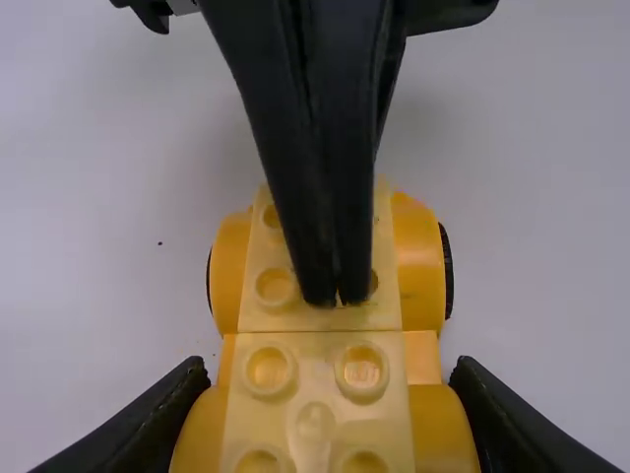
What's the difference between how far the spot at pixel (8,244) is and how far the spot at pixel (7,354) is from the camera?
Answer: 2.4 cm
between the spot at pixel (75,85) and the spot at pixel (320,354) which is further from camera
Answer: The spot at pixel (75,85)
Can you tell how far the spot at pixel (478,234) is from the camera?
Answer: 12.3 cm
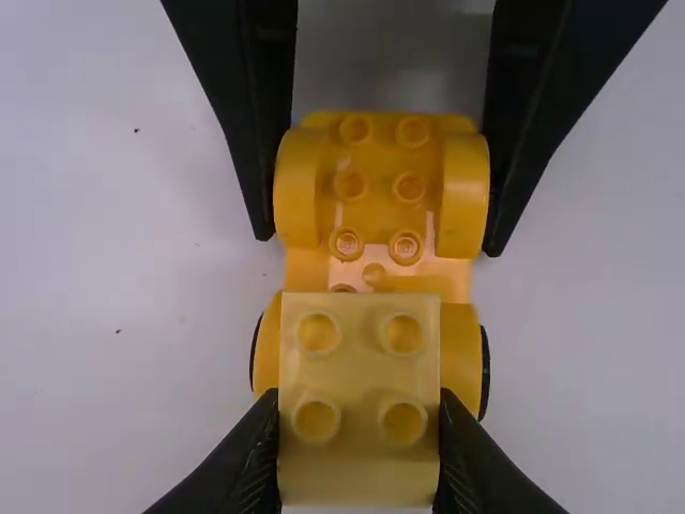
between the spot at pixel (332,382) and the spot at pixel (34,275) which is further from camera
Answer: The spot at pixel (34,275)
Can you tell how far the spot at pixel (435,497) is from the camera?
Answer: 8.3 cm
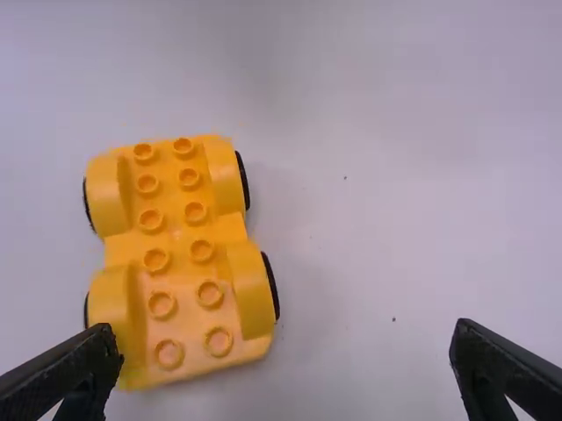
between the spot at pixel (378,110) and the spot at pixel (509,336) which is further from camera
Answer: The spot at pixel (378,110)
Can you tell how far the spot at pixel (315,136) is from the camera?
Answer: 18.6 cm
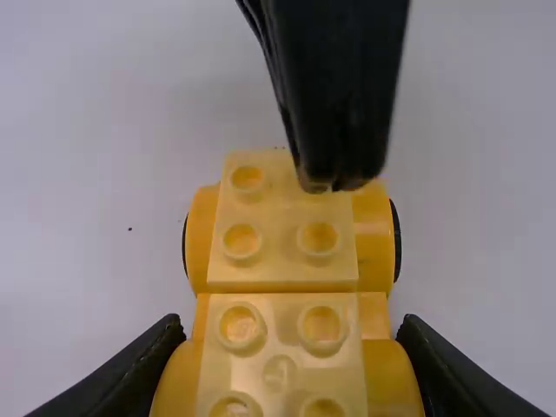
between the spot at pixel (78,43) and the spot at pixel (360,395) which is further from camera
Answer: The spot at pixel (78,43)
Can you tell how far the spot at pixel (398,227) is from the camera?
Answer: 9.5 cm
